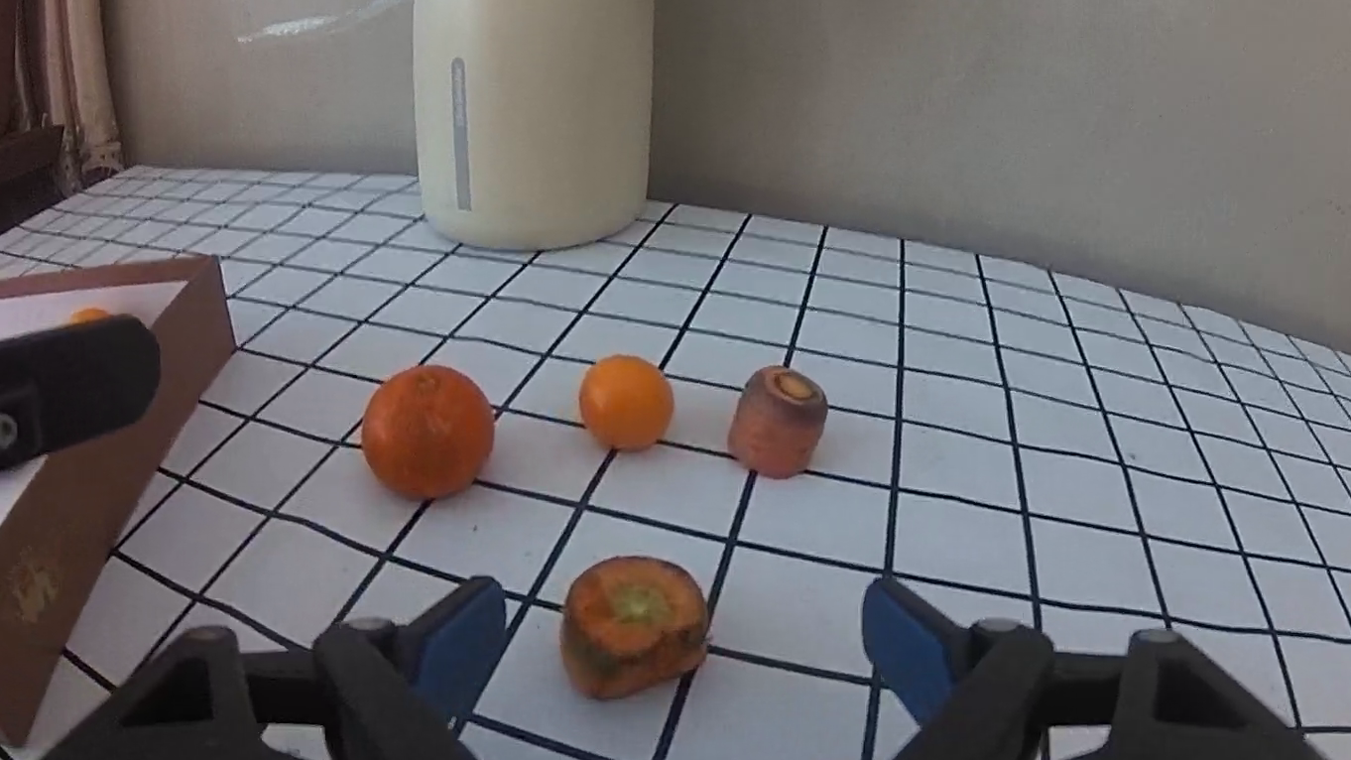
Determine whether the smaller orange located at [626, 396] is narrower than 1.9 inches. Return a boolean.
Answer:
true
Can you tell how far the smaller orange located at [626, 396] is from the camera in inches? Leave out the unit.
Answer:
9.4
